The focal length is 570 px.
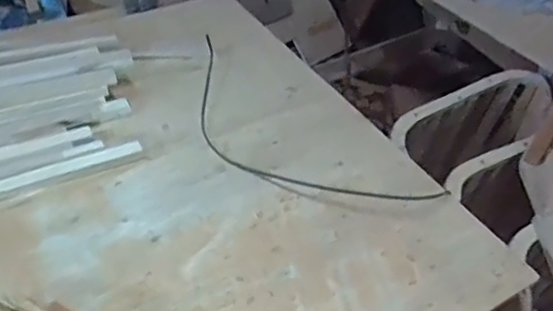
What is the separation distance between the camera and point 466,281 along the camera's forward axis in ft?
2.56

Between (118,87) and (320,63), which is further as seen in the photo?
(320,63)

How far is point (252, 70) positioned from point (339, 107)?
0.635 ft

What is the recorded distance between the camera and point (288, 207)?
86.0 centimetres

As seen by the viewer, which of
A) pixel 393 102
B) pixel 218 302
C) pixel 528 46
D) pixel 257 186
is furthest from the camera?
pixel 393 102

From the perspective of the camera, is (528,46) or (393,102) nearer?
(528,46)

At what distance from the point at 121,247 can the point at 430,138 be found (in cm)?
64.8

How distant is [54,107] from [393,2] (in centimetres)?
160.1

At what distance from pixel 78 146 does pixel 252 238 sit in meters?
0.32

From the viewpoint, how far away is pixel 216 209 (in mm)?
849

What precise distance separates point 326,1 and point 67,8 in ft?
3.11

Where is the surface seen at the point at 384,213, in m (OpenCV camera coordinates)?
(0.162, 0.086, 0.854)

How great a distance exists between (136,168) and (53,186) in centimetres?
12.6

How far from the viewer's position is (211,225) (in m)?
0.83

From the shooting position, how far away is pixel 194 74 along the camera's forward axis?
42.58 inches

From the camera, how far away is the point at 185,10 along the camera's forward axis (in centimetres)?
117.1

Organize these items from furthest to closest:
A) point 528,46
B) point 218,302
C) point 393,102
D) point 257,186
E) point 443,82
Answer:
point 443,82
point 393,102
point 528,46
point 257,186
point 218,302

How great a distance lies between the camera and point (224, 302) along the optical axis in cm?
73.8

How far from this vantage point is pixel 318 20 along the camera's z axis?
219.6 centimetres

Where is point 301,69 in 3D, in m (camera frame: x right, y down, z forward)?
(0.049, -0.169, 1.119)

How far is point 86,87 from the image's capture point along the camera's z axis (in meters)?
0.98

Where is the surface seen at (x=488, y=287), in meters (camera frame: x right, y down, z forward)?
(0.287, 0.179, 0.773)

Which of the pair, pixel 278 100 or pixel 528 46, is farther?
pixel 528 46
